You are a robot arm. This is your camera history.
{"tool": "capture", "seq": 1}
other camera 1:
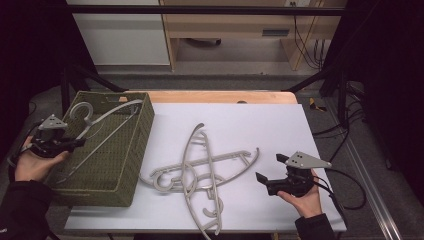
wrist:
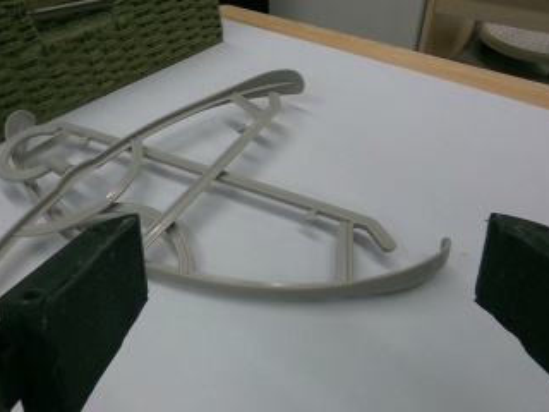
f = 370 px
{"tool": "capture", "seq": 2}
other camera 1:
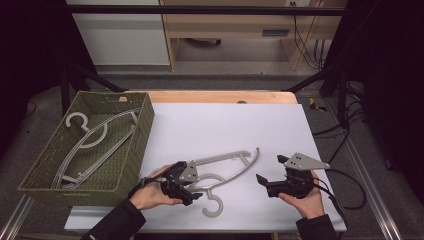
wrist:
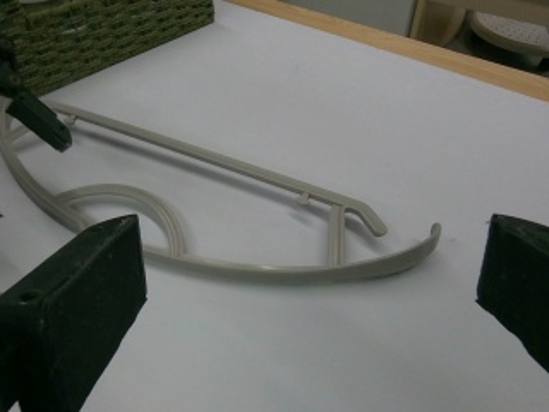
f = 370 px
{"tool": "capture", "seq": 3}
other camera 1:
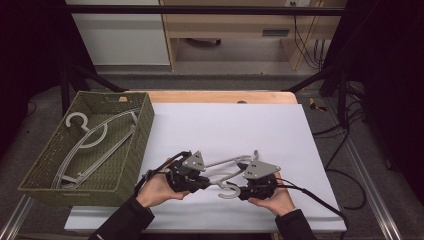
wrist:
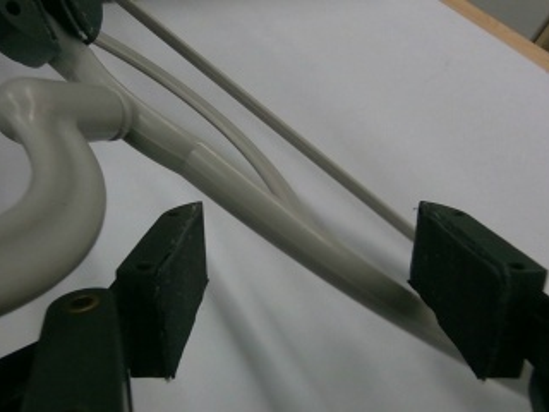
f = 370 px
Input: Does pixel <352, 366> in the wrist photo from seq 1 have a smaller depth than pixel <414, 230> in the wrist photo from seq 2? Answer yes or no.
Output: Yes.
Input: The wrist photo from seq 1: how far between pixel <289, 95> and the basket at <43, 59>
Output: ~0.251 metres.
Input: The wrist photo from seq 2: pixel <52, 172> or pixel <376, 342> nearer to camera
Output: Pixel <376, 342>.
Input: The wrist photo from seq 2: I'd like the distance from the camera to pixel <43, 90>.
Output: ~0.389 metres.
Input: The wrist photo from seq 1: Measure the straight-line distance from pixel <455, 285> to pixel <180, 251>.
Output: ~0.180 metres.
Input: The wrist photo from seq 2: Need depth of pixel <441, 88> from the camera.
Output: ~0.382 metres.
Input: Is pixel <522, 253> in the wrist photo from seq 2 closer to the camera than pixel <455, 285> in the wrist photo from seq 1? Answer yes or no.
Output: Yes.
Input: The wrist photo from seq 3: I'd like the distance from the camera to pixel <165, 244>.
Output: ~0.078 metres.
